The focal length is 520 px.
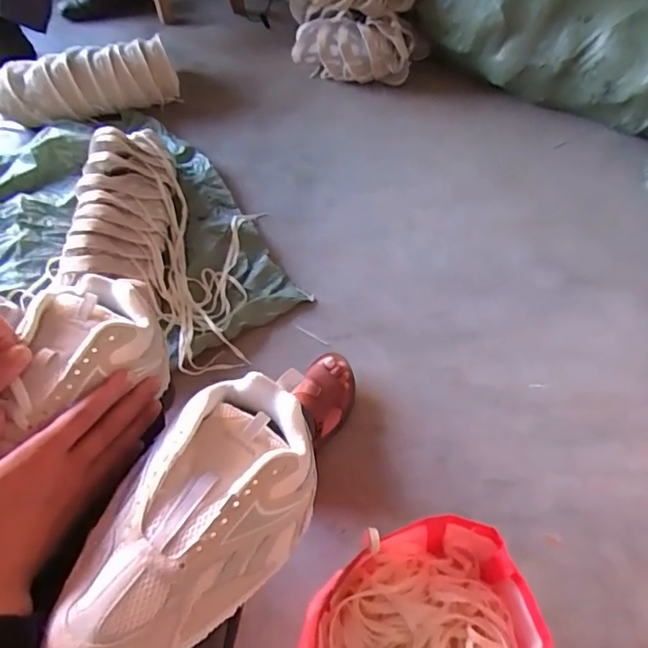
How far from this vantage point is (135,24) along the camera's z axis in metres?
1.435

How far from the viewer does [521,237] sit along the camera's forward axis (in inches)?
46.51

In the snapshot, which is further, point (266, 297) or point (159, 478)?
point (266, 297)

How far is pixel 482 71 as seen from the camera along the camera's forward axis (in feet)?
4.519

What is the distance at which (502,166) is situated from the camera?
1.318m

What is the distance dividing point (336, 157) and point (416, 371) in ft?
2.075

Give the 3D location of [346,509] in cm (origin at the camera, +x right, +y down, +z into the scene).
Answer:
(4.3, 29.8, 87.6)

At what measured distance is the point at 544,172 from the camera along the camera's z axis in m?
1.298

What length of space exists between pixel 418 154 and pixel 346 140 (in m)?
0.197

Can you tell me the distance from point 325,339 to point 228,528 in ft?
2.189

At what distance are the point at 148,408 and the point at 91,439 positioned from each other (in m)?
0.057

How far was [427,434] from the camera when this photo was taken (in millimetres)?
942

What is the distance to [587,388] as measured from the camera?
98.1cm

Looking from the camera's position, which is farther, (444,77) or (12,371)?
(444,77)

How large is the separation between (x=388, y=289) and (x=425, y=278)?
8.6 cm

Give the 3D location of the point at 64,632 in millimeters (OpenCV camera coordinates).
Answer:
(-161, 193, 369)

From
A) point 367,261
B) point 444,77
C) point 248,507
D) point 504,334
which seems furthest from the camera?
point 444,77

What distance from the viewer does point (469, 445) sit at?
36.67 inches

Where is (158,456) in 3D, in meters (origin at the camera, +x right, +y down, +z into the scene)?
(-0.122, 0.098, 0.421)

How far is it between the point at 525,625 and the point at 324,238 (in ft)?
2.848

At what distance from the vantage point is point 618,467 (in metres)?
0.918

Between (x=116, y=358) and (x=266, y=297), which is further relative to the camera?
(x=266, y=297)

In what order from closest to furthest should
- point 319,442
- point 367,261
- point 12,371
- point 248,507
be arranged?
point 248,507 → point 12,371 → point 319,442 → point 367,261
